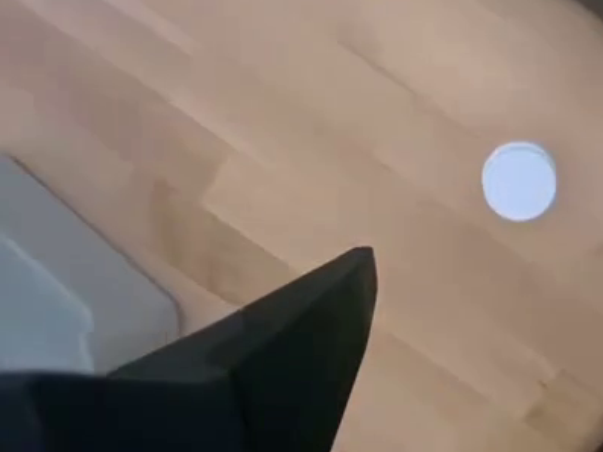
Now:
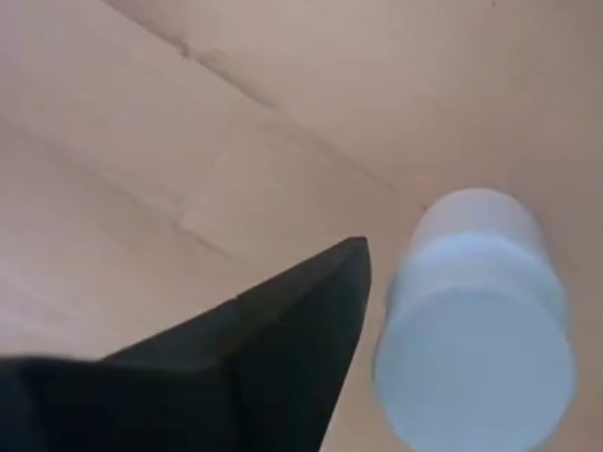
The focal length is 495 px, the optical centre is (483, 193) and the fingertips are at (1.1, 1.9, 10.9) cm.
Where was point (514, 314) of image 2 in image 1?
[536, 170]
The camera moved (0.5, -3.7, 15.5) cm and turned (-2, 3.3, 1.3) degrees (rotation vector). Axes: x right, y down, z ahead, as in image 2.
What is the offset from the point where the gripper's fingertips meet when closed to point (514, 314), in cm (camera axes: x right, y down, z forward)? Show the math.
Match in image 1: (536, 170)
Lens distortion: small
Corrected for the turn = (536, 170) rotated by (2, -3.3, -1.3) degrees = (507, 152)
Disparity in y = 152 - 314 = -162 px
Pixels from centre = 152 - 193 = -41 px
Depth = (focal length * move down - pixels from centre * move ahead) / disparity = (495 * (-3.7) - (-41) * 15.5) / (-162) = (-1831.5 - (-635.5)) / (-162) = -1196 / (-162) = 7.4 cm
Right of the camera = (x - centre x) * depth / focal length = (514 - 483) * 7.4 / 495 = 0.5 cm
Down from the camera = (y - centre y) * depth / focal length = (314 - 193) * 7.4 / 495 = 1.8 cm
From the fingertips = (right, down, depth) - fingertips = (0.5, 1.8, 7.4) - (1.1, 1.9, 10.9) = (-0.6, -0.1, -3.5) cm
Between the fingers? maybe
